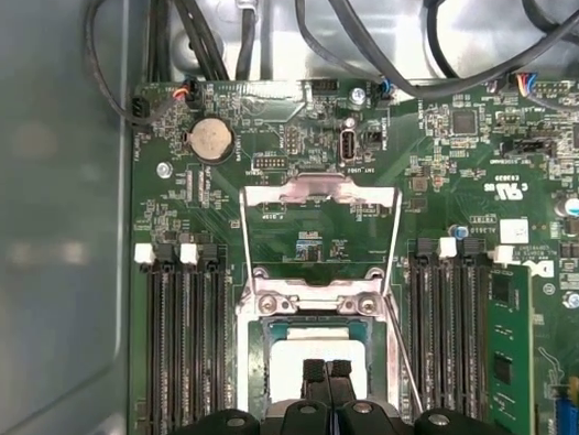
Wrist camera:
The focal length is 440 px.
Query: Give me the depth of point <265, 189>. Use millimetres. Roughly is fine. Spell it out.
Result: Two hundred two millimetres.
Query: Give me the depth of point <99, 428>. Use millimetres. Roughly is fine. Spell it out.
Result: One hundred ninety millimetres.
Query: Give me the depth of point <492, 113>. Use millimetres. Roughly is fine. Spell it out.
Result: Two hundred eight millimetres.
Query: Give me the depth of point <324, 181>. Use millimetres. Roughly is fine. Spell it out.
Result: Two hundred five millimetres.
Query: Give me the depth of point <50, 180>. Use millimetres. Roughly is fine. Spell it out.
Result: One hundred fifty-four millimetres.
